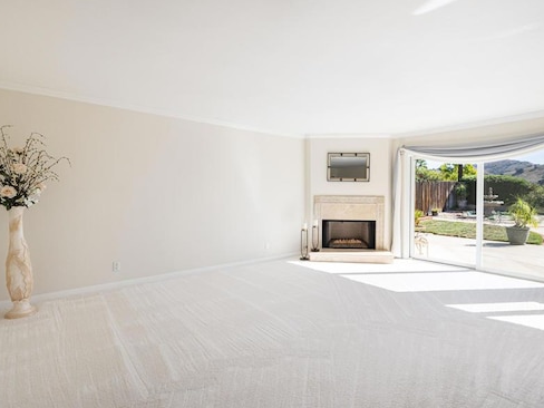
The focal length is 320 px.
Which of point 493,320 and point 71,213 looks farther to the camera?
point 71,213

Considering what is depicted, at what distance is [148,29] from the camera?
7.84ft

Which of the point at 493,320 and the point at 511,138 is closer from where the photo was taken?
the point at 493,320

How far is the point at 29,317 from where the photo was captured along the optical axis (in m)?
3.40

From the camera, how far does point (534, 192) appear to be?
463 cm

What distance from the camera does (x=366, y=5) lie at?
6.46 ft

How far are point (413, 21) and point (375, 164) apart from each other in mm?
4215

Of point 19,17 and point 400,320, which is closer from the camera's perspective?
point 19,17

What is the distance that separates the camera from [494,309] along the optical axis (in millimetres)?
3407

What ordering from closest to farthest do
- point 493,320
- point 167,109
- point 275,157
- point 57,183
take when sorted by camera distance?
point 493,320 < point 57,183 < point 167,109 < point 275,157

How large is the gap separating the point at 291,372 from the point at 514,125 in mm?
4874

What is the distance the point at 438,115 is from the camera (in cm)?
468

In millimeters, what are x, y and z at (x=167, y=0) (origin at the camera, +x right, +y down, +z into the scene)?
(-633, -1246, 2015)

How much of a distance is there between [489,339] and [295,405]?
190cm

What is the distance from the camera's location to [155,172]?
4.64 metres

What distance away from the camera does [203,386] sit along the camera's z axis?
2.16m

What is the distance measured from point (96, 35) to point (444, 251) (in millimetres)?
6075

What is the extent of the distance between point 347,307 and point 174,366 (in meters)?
1.93

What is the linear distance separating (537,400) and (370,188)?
180 inches

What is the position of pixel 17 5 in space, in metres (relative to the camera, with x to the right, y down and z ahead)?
(-1.61, -1.26, 2.14)

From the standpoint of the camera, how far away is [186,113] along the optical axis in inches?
191

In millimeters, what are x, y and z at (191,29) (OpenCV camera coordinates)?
(-577, -1259, 2368)

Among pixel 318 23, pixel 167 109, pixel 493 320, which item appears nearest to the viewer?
pixel 318 23
